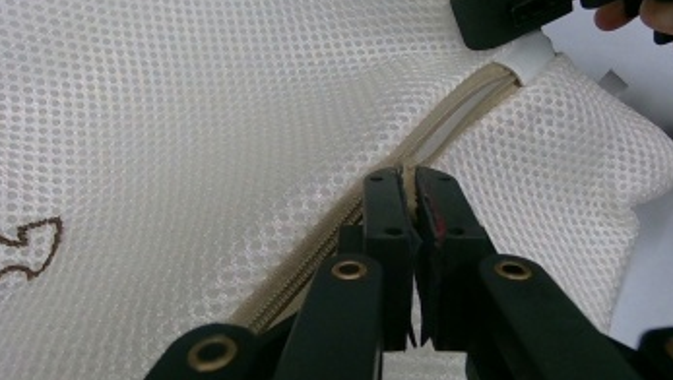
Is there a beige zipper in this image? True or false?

True.

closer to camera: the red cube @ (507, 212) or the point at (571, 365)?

This photo doesn't show any red cube.

